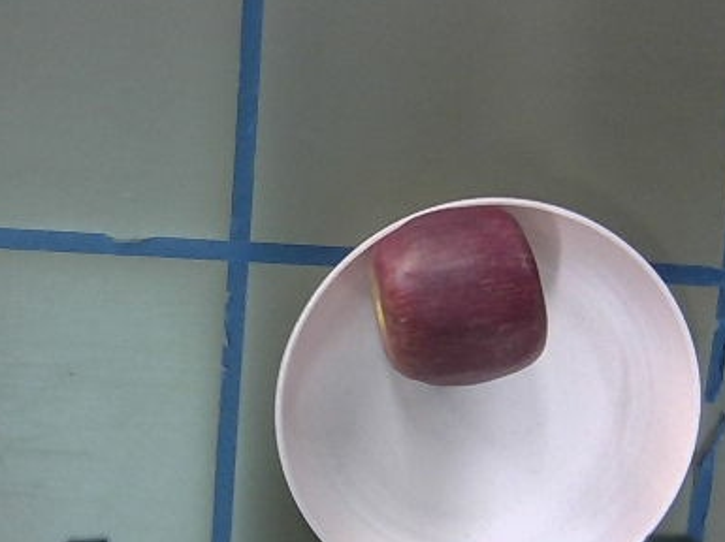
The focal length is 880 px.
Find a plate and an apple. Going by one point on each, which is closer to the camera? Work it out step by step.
Plate: at (505, 503), depth ≈ 43.8 cm
Apple: at (460, 298), depth ≈ 34.7 cm
Comparison: 34.7 < 43.8
Closer to the camera: apple
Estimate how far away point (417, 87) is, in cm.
41.2
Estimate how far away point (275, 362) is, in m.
0.43
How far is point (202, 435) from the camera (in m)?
0.43
